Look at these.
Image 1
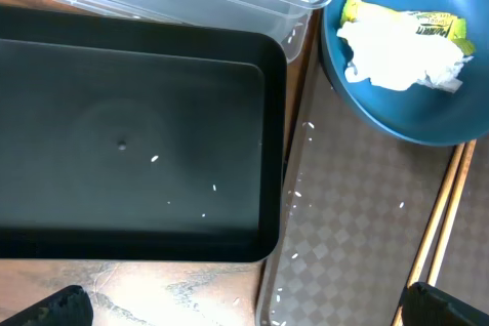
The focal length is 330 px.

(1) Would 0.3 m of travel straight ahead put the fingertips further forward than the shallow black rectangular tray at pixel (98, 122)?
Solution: yes
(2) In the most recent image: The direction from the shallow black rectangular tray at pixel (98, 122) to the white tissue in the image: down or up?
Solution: up
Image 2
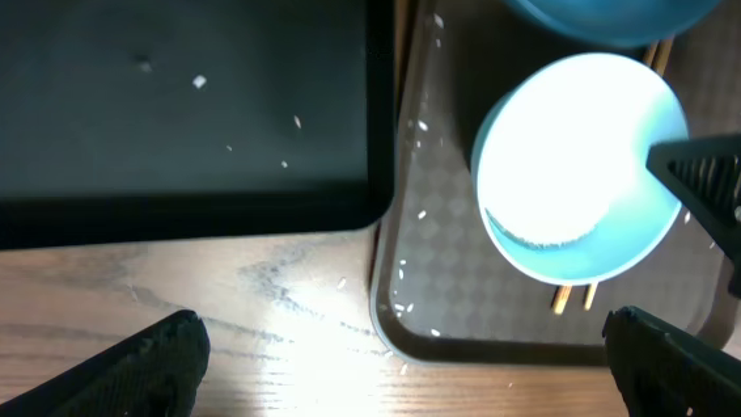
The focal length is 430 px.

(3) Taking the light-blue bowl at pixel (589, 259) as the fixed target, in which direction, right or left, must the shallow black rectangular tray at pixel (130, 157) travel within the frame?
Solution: right
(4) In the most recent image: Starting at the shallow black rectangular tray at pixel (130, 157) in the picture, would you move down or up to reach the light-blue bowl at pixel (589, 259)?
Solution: down
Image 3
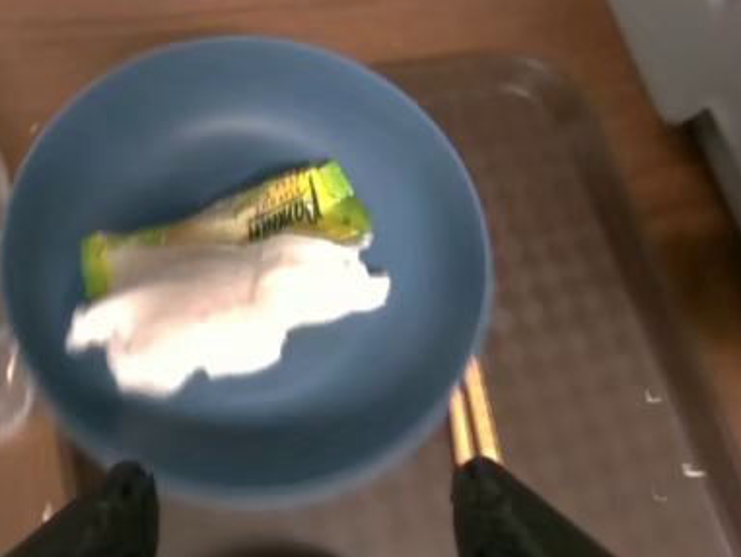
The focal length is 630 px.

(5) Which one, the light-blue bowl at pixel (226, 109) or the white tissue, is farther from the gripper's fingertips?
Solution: light-blue bowl
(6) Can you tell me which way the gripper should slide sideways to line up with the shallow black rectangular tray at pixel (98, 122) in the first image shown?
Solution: left
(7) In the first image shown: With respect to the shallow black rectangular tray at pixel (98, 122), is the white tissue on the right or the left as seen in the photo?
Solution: right
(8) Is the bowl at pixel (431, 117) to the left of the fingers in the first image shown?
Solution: no
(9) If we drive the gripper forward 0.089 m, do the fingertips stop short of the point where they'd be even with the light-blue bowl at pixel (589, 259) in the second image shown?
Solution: yes
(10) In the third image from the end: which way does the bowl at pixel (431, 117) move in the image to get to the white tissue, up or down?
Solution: up
